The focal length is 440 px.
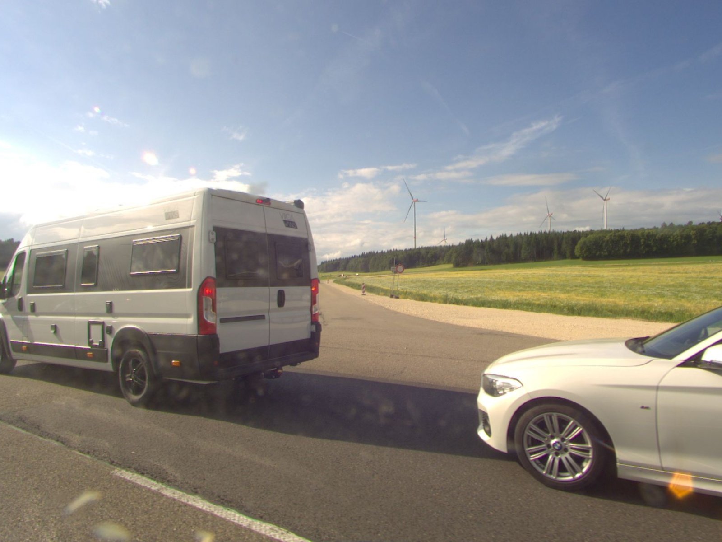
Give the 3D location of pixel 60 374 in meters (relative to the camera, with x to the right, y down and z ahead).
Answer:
(-4.93, 1.63, 7.29)

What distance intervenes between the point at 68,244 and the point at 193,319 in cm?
298

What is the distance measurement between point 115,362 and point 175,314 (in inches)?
54.7

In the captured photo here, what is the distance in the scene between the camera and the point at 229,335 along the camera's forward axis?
4.90 metres

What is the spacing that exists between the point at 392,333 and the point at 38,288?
8.88m

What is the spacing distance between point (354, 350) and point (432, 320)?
343 inches

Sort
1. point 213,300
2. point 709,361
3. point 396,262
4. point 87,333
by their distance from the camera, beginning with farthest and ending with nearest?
point 396,262 > point 87,333 > point 213,300 > point 709,361

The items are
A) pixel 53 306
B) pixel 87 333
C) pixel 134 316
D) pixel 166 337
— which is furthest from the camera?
pixel 53 306

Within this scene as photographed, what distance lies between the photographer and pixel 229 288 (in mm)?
4890

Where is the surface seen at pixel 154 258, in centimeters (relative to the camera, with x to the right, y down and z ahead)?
(-252, -15, 544)

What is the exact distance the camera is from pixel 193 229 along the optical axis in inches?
199

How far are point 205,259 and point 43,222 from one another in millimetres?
3926

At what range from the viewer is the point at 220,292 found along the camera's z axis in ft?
15.5

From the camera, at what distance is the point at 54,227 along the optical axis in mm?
6674

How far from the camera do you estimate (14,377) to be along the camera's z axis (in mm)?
7059

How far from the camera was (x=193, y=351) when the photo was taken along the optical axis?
15.8 ft

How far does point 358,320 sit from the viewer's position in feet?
57.6

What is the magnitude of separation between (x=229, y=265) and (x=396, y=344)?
6514mm

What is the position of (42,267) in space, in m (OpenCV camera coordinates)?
(-4.81, -0.05, 6.74)

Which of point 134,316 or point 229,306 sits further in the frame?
point 134,316

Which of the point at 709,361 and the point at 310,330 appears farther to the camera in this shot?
the point at 310,330

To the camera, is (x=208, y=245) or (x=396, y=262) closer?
(x=208, y=245)

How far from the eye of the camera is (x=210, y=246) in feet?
15.6
